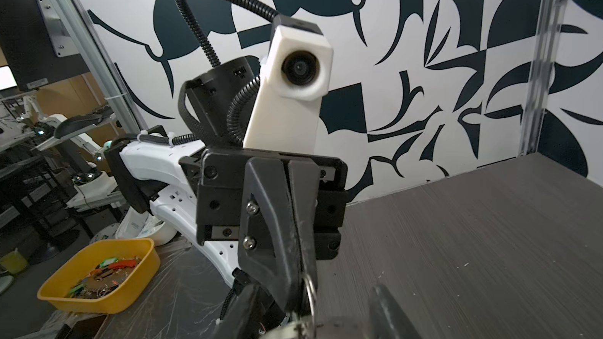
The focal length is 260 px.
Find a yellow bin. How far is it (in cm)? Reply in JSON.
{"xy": [104, 249], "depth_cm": 69.9}
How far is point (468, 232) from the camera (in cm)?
55.8
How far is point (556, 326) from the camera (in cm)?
38.6
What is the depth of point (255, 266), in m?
0.137
